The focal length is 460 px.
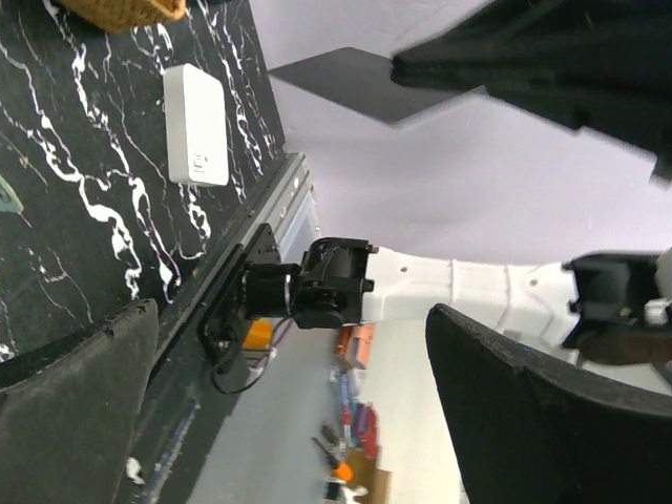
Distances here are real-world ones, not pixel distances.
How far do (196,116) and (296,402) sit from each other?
44.3cm

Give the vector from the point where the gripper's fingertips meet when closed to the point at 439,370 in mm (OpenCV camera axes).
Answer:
(46, 16, -10)

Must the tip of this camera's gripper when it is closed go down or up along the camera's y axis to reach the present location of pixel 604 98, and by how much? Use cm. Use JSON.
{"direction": "up", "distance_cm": 8.1}

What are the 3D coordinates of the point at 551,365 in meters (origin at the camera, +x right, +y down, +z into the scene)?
(0.043, 0.023, 0.094)

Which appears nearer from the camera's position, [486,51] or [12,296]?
[486,51]

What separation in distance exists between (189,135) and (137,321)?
305 mm

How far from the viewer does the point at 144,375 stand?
13.2 cm

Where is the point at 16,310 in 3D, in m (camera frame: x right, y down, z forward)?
(-0.186, 0.034, 0.247)

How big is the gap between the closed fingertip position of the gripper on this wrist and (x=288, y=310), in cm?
33.9

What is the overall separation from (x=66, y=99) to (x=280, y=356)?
424 mm

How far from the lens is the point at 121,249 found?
33.4 centimetres

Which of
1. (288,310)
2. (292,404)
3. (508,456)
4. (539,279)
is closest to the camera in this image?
(508,456)

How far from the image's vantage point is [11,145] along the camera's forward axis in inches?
9.79

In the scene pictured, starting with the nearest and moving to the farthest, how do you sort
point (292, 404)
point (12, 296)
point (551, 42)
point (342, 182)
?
point (551, 42)
point (12, 296)
point (292, 404)
point (342, 182)

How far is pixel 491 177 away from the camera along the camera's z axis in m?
0.690

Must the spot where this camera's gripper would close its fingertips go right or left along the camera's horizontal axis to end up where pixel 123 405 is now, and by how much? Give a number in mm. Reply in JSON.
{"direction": "left", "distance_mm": 41}

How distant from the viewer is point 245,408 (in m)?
0.516

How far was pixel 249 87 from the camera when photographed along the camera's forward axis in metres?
0.561

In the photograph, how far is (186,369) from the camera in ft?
1.355

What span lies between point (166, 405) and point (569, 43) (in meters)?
0.377

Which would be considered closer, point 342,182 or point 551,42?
point 551,42

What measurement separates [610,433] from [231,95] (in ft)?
1.703

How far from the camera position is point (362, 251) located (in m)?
0.476

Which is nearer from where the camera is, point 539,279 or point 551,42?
point 551,42

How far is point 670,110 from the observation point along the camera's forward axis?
0.184 metres

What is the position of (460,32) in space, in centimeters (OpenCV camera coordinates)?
(5.7, -10.1, 21.3)

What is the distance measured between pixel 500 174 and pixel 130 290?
21.42 inches
